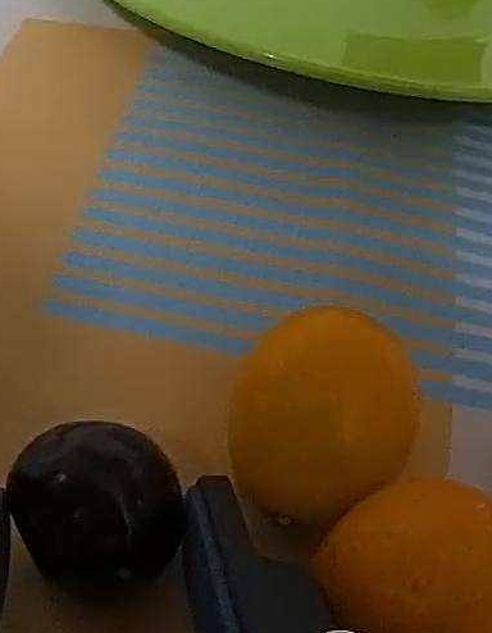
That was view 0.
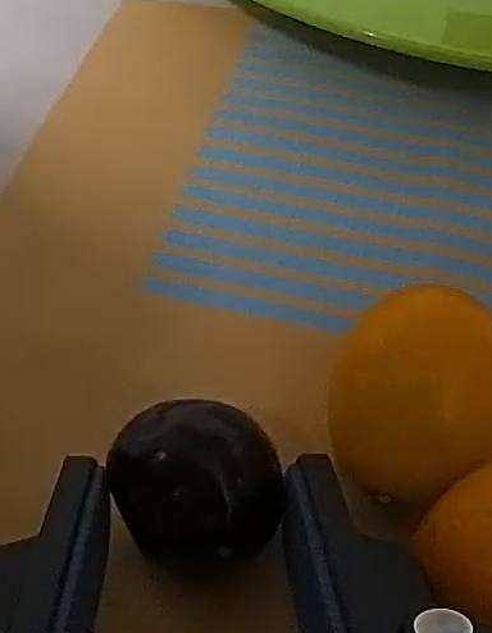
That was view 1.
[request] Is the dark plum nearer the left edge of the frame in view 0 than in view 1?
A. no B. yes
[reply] B.
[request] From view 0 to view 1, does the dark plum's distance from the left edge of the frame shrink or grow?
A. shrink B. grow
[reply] B.
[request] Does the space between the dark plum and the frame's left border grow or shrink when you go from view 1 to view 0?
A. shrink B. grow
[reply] A.
